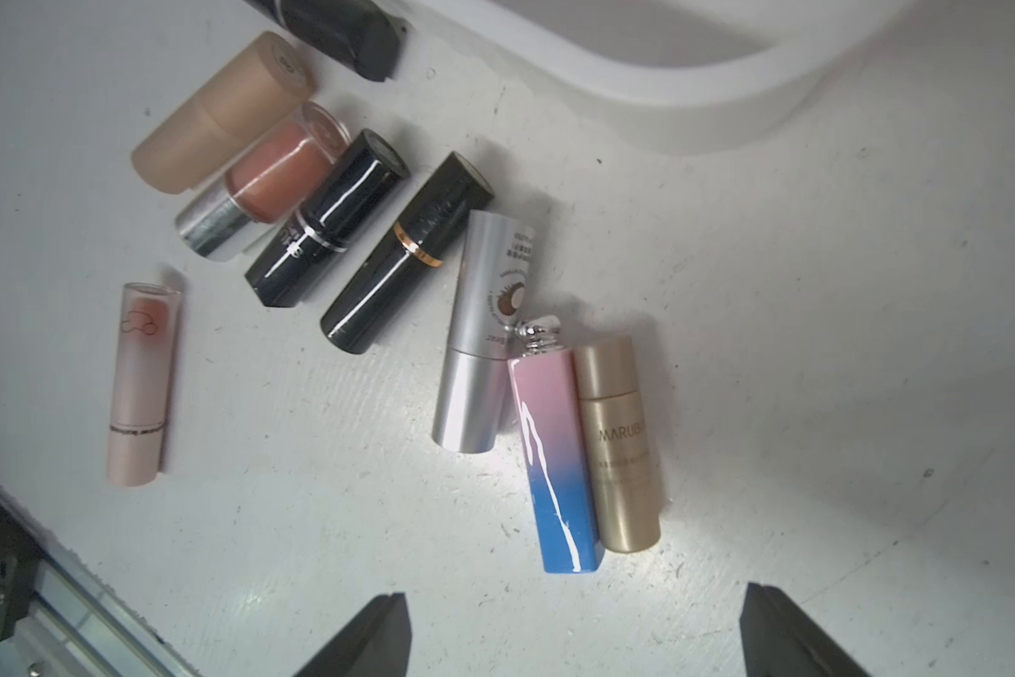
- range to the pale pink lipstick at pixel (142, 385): 7.8 inches
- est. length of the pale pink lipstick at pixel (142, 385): 3.6 inches
